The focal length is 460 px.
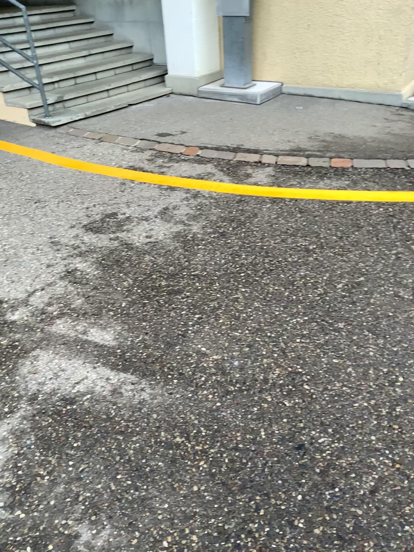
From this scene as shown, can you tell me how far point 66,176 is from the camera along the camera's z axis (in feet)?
12.0

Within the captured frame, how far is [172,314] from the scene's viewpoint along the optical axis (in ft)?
7.31

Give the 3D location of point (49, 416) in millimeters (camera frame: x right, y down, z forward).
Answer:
(-598, 558, 1746)

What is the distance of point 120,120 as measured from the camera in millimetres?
4844

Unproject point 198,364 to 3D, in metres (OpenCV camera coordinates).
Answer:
(-0.03, 0.40, 1.95)

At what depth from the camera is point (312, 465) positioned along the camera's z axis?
1551mm

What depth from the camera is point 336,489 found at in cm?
148

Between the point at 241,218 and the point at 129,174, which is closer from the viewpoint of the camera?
the point at 241,218

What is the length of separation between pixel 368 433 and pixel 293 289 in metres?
0.89

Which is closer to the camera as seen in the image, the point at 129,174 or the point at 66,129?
the point at 129,174

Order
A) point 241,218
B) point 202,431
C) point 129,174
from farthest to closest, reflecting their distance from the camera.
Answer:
point 129,174
point 241,218
point 202,431

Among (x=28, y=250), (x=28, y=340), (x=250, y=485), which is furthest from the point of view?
(x=28, y=250)

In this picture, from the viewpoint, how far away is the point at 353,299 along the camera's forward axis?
7.48ft

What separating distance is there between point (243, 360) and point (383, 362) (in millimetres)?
585

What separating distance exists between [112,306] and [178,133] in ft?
8.61

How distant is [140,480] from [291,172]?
2709mm

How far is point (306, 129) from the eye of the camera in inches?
175

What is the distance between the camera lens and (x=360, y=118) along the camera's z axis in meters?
4.78

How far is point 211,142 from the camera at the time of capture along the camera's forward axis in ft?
13.8

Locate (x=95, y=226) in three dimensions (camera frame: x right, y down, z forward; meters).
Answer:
(-0.72, -0.28, 2.97)

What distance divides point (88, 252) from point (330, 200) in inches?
66.5

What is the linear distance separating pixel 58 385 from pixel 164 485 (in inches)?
25.0
